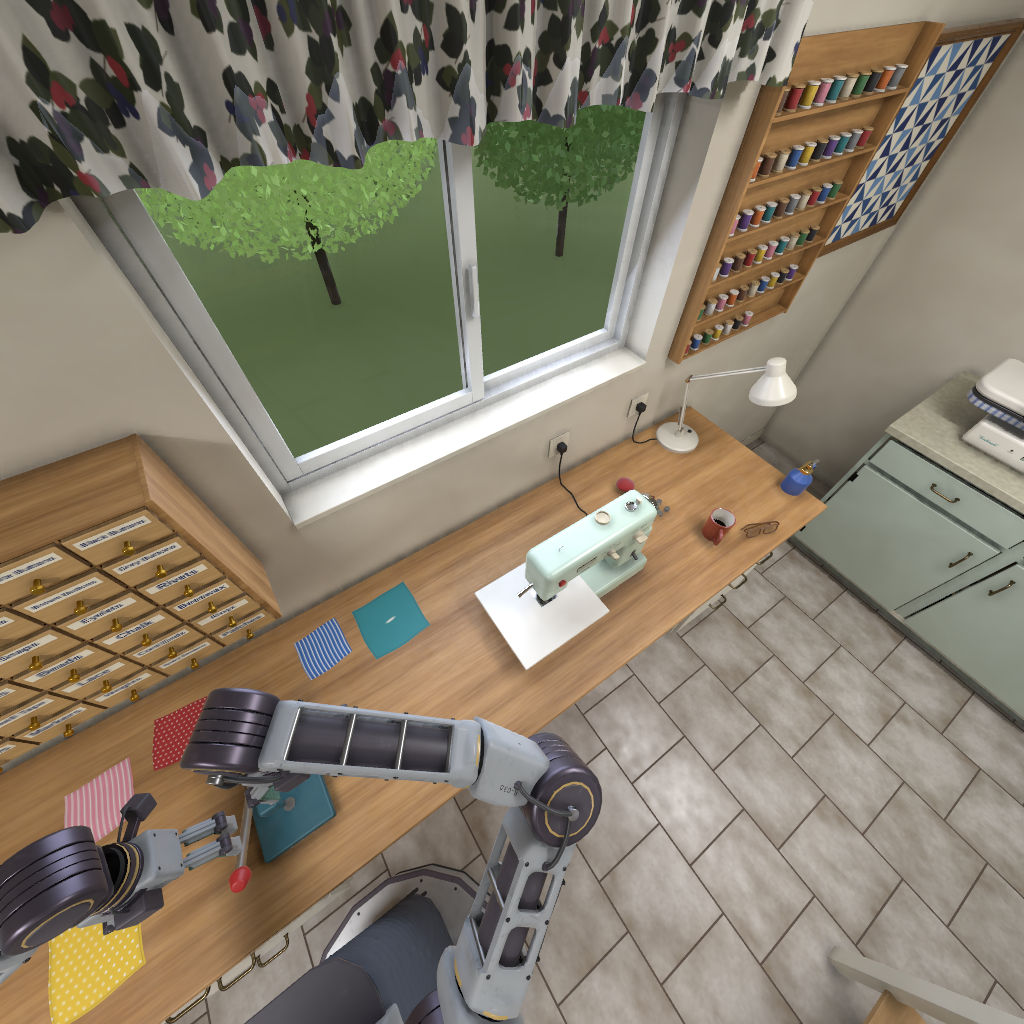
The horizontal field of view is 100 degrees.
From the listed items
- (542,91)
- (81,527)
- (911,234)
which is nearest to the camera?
(81,527)

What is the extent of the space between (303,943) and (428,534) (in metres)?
1.446

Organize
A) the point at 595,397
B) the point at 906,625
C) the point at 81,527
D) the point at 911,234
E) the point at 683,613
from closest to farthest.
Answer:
the point at 81,527 < the point at 683,613 < the point at 595,397 < the point at 911,234 < the point at 906,625

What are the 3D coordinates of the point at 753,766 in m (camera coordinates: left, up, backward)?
(-0.994, -1.048, -1.746)

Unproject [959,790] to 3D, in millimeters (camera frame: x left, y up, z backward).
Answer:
(-1797, -1119, -1704)

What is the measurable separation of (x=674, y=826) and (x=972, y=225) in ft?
8.605

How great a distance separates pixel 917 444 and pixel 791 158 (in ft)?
3.832

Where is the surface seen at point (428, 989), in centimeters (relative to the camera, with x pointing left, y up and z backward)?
(17.8, -101.9, -90.6)

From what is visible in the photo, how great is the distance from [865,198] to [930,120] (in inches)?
9.62

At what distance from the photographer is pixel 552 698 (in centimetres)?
116.2

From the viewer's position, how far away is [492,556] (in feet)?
4.660

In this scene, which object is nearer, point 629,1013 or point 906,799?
point 629,1013

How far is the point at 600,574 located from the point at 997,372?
1.654 m

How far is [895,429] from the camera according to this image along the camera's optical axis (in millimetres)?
1658

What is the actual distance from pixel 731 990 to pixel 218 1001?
1.651 metres

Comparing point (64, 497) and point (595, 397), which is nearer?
point (64, 497)

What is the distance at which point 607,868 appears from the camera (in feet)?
5.098

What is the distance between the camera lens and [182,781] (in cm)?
104.3

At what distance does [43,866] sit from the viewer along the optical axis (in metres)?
0.411

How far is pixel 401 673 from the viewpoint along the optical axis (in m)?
1.197

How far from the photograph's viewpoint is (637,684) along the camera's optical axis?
1930 mm

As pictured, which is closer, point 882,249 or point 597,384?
point 597,384

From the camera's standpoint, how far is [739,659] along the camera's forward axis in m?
2.000
